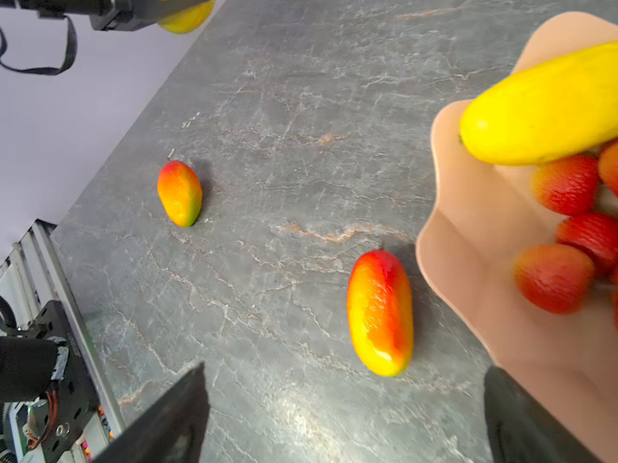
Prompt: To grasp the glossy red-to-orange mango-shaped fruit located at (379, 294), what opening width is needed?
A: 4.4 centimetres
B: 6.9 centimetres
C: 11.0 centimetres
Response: A: 4.4 centimetres

